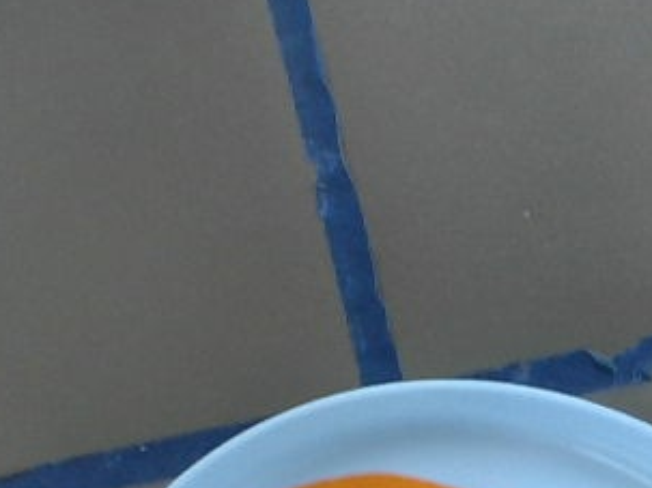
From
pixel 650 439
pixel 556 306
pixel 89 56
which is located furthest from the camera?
pixel 89 56

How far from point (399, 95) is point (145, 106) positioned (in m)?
0.065

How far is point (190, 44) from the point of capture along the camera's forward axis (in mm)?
253

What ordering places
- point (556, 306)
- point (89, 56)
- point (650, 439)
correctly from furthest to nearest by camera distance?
point (89, 56)
point (556, 306)
point (650, 439)

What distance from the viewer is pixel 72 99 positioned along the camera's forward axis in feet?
0.842

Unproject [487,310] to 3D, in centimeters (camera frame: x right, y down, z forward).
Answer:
(3.8, 1.5, 23.6)

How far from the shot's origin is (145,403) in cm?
24.7

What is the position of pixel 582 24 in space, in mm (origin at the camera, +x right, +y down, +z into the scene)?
(62, -53, 239)

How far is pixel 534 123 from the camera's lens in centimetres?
23.8

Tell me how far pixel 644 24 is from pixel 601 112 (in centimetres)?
2.4

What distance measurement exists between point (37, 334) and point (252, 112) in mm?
78

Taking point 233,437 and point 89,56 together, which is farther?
point 89,56

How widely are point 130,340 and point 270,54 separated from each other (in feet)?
0.263

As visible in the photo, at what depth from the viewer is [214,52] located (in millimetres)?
252

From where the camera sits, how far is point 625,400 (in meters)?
0.230

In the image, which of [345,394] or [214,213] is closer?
[345,394]

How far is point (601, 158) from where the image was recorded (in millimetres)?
235

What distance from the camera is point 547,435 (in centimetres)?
21.9

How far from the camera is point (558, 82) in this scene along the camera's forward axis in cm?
23.8

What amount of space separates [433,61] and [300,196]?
0.047 meters

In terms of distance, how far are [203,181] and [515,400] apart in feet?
0.302

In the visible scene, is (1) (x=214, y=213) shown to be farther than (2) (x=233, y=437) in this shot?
Yes

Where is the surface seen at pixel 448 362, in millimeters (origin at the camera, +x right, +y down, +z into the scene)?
(28, 27, 236)
